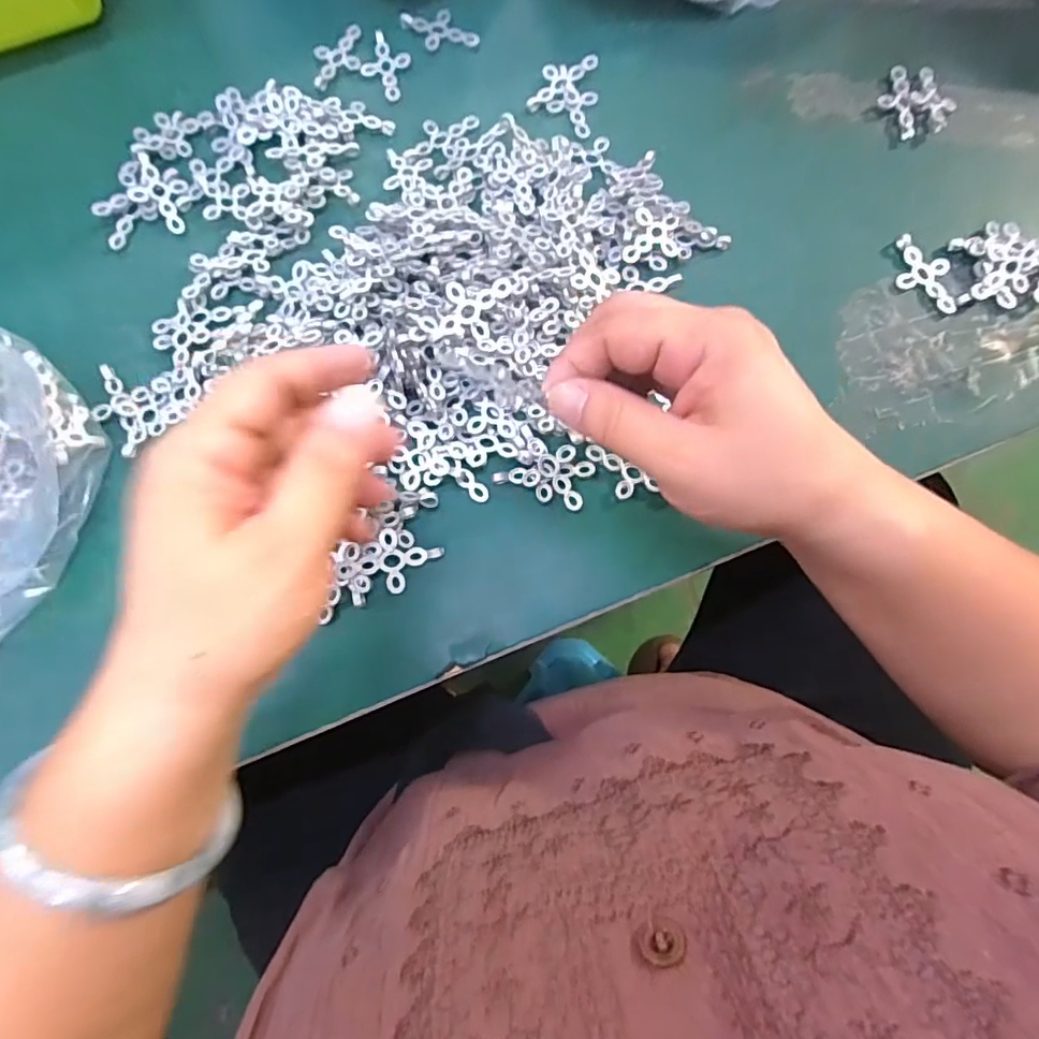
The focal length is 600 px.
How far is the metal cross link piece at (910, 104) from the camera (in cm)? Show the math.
Endpoints: (893, 66), (937, 133)
True size ~ 4.6 cm
Size in pixels = sqrt((937 - 893)**2 + (133 - 66)**2) = 80 px
Distance from the camera = focal length * true size / size in pixels = 600 * 4.6 / 80 = 34.5 cm
